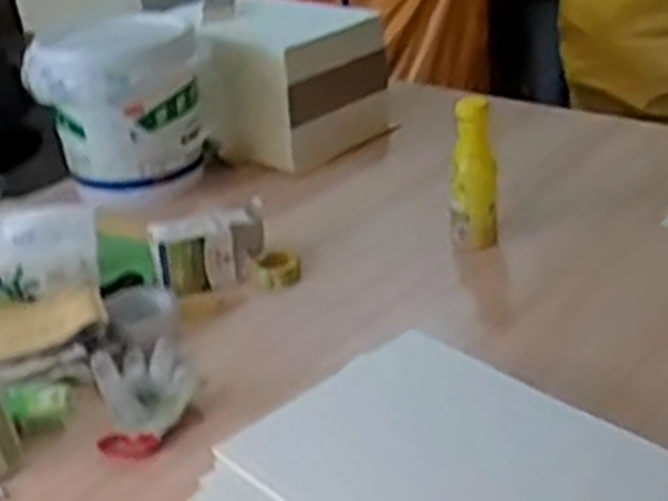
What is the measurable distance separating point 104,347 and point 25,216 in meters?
0.21

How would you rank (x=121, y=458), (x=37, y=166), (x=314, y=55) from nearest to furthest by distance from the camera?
1. (x=121, y=458)
2. (x=314, y=55)
3. (x=37, y=166)

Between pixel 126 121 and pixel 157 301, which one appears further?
pixel 126 121

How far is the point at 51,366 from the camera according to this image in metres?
1.07

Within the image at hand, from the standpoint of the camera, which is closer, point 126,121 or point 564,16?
point 126,121

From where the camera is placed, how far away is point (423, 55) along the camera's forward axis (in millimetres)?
2440

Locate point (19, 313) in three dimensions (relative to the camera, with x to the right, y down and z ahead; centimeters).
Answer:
(-37.2, 7.5, 115.9)

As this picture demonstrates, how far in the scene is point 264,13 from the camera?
1.64 metres

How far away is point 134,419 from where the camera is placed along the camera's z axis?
100.4 centimetres

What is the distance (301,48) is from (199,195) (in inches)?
13.04

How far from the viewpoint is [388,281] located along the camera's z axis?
4.090 ft

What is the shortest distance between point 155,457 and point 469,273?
20.09 inches

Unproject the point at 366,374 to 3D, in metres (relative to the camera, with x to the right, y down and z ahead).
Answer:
(0.031, 0.116, 0.900)

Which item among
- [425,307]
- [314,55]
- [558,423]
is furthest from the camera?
[314,55]

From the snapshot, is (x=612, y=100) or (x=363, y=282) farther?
(x=612, y=100)

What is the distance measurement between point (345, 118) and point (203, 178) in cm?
28.3

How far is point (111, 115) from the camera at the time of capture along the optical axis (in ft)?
4.58

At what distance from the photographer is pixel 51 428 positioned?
39.62 inches

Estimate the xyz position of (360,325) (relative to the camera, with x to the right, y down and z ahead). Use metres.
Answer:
(0.034, 0.095, 1.221)

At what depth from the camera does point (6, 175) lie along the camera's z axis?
254.9 cm

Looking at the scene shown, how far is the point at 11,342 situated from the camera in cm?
110.4

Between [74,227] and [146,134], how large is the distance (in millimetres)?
257

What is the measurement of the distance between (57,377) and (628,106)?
1.55 m
